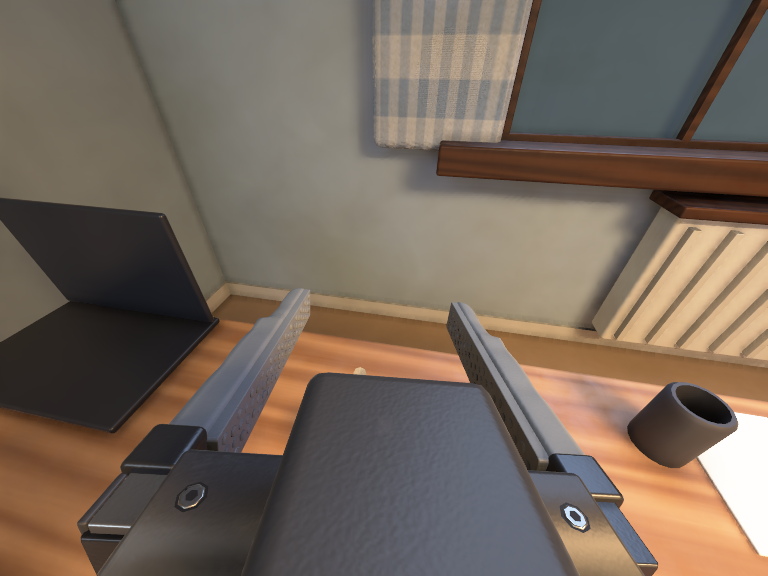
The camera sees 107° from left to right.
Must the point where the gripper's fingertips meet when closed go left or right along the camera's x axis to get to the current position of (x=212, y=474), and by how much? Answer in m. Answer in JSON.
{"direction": "left", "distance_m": 0.029}

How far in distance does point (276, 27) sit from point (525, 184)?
107.8 cm

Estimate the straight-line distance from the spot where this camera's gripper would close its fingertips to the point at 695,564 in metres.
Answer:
0.441

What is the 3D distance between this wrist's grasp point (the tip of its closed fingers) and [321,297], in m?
1.579

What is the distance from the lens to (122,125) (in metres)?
1.121

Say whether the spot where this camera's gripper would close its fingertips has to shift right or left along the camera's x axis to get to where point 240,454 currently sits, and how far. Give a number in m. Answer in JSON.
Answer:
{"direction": "left", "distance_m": 0.026}

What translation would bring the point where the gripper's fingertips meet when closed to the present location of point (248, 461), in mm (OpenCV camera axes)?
(-24, 21, -113)

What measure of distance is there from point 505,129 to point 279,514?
3.892ft

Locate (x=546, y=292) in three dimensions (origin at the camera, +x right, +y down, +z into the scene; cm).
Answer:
(80.5, 2.2, 141.8)

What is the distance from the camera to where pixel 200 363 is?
49.2 centimetres

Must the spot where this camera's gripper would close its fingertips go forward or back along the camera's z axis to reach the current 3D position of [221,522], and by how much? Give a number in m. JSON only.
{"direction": "back", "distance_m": 0.123}

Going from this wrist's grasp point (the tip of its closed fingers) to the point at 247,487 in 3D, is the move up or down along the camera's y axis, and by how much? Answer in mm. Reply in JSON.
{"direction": "down", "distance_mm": 23}

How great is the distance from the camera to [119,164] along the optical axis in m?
1.127

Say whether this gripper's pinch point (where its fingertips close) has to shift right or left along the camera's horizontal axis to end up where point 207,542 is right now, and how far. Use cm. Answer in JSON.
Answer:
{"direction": "left", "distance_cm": 2.4}

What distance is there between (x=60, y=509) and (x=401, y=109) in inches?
44.96

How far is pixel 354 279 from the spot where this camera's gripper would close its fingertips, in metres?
1.441

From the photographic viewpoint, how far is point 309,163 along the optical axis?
1.264m

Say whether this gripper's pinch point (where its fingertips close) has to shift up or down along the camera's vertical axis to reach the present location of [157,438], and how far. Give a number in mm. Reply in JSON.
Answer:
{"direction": "down", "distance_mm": 22}

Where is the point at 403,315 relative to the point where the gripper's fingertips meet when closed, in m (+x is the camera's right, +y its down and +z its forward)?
(0.115, 0.148, 1.495)

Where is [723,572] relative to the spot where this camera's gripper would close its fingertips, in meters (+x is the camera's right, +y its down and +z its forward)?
(0.346, 0.276, 0.122)
